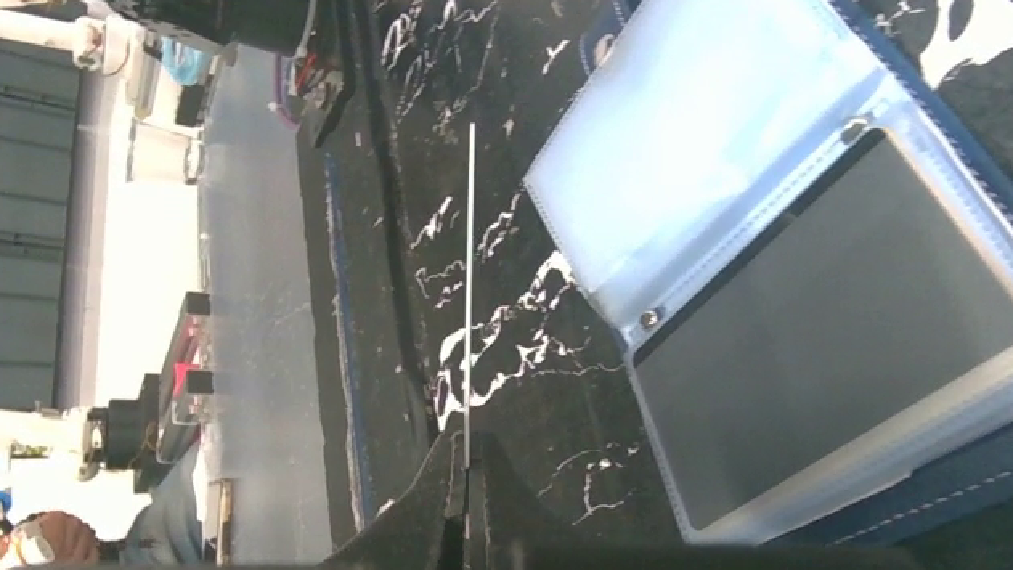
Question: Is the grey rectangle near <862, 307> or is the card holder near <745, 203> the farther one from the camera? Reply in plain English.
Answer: Between the grey rectangle near <862, 307> and the card holder near <745, 203>, the more distant from the lens is the card holder.

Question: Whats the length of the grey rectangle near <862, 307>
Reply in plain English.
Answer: In the real world, the longest dimension of the grey rectangle near <862, 307> is about 8.4 cm.

